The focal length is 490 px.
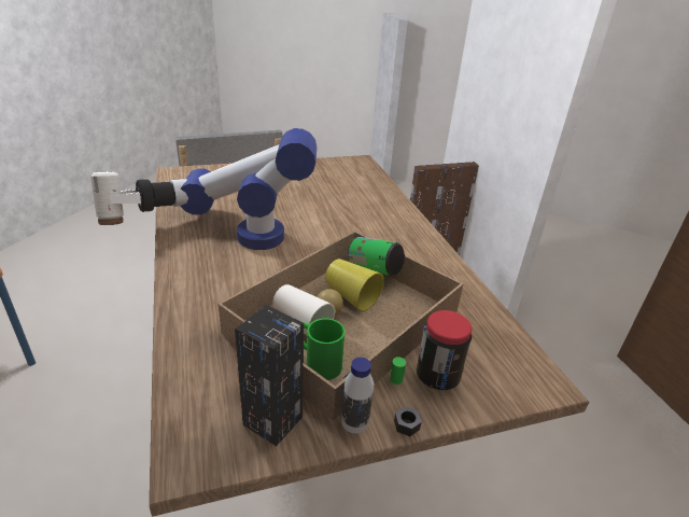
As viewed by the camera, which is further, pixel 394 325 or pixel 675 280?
pixel 675 280

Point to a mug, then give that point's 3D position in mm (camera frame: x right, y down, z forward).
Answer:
(325, 352), at (-32, 161, 847)

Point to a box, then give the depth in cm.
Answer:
(270,373), 68.5 cm

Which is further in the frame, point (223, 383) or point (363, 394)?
point (223, 383)

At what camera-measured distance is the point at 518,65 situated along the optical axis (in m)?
1.83

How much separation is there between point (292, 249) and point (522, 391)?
633mm

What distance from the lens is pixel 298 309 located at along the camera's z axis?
37.29 inches

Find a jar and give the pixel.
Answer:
(444,349)

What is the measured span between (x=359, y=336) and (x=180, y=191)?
2.050 ft

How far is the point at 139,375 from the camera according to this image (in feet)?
6.57

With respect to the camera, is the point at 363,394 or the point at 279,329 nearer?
the point at 279,329

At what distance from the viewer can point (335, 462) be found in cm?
75.5

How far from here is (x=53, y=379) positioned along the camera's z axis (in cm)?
195.8

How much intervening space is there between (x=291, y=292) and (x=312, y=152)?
33.3 centimetres

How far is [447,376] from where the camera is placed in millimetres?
858

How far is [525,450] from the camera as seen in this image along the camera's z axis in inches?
71.16

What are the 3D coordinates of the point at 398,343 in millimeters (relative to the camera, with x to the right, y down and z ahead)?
(99, 153, 897)

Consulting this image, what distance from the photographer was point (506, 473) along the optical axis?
1726 millimetres

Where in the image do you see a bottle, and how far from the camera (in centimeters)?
(357,396), 75.0 centimeters

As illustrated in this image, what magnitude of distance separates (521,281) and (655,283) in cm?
54.9

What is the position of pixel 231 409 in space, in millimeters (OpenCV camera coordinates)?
(-187, 252, 823)
